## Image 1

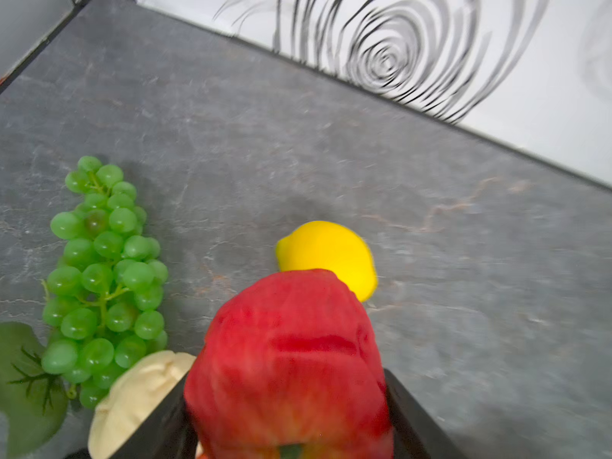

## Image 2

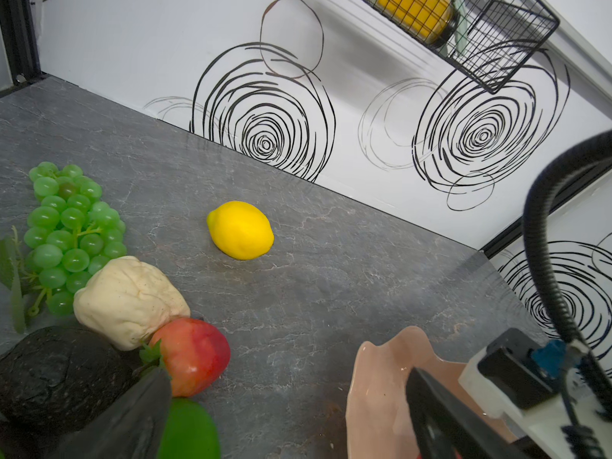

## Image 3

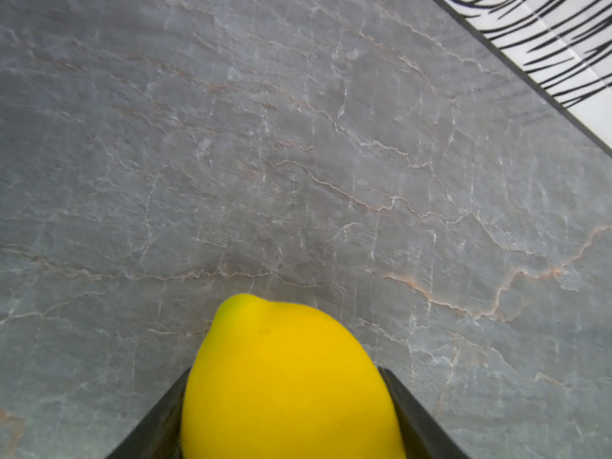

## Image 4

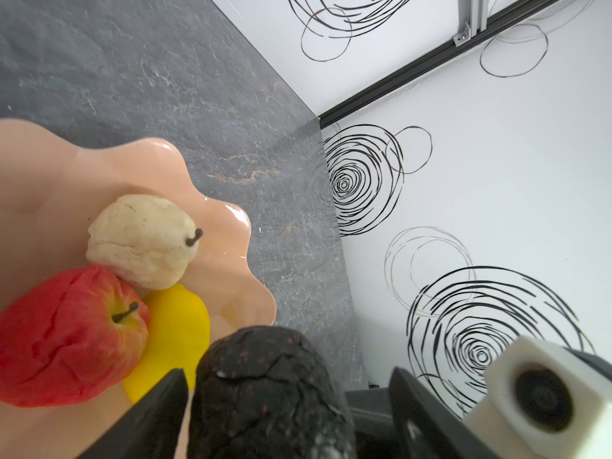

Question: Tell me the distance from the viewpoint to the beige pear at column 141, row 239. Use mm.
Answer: About 156 mm.

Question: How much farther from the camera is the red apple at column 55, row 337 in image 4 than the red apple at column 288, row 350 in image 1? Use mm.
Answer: 41 mm.

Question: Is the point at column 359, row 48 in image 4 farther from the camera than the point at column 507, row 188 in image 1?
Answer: Yes.

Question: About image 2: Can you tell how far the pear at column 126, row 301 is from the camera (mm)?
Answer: About 185 mm.

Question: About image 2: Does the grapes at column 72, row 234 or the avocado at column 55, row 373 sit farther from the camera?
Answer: The grapes.

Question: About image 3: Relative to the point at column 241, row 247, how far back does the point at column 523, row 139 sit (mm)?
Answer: About 81 mm.

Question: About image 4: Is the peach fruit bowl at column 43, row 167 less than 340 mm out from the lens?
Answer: Yes.

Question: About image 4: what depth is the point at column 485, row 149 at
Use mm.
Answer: About 624 mm.

